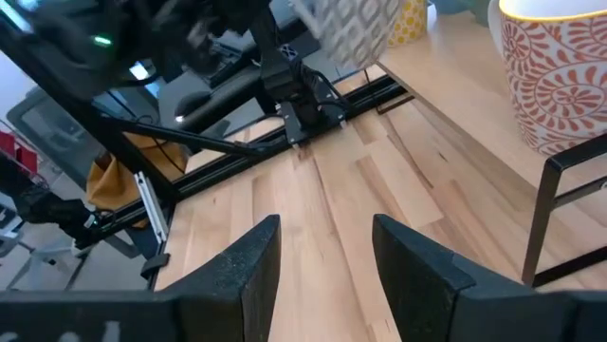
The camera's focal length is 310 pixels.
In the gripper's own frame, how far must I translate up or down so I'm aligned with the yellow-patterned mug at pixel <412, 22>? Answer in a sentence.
Move the gripper 10.3cm up.
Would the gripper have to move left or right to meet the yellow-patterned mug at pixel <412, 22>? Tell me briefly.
Right.
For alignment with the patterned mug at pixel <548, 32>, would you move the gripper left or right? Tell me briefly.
From what I can see, right.
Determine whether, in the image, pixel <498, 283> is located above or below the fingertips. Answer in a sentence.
In the image, pixel <498, 283> is below the fingertips.
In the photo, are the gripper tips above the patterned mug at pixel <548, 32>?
No.
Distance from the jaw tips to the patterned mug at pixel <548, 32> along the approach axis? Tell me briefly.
Approximately 7.6cm.
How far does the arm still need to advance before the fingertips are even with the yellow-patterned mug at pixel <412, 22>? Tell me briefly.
Approx. 36.8cm.
